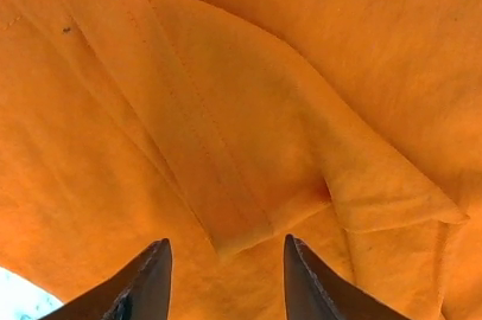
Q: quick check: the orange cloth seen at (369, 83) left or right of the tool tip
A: right
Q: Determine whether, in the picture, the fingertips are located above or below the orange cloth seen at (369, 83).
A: below
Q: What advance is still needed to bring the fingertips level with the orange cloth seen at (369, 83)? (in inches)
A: 1.7
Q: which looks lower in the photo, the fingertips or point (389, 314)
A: point (389, 314)
